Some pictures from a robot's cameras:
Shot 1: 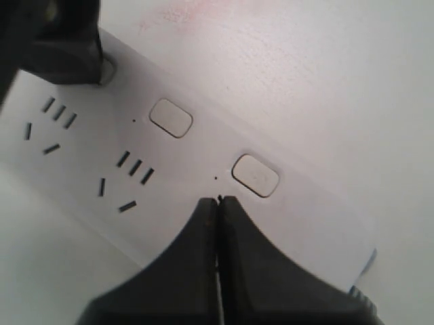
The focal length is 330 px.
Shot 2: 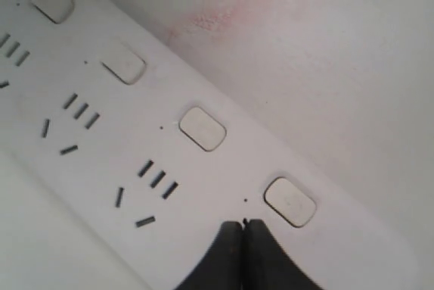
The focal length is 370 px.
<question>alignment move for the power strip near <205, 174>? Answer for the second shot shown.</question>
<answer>Adjust 1.5 cm left and 1.8 cm up.</answer>
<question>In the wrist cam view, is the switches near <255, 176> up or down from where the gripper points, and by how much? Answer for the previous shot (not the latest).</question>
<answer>I'd say 0.8 cm up.</answer>
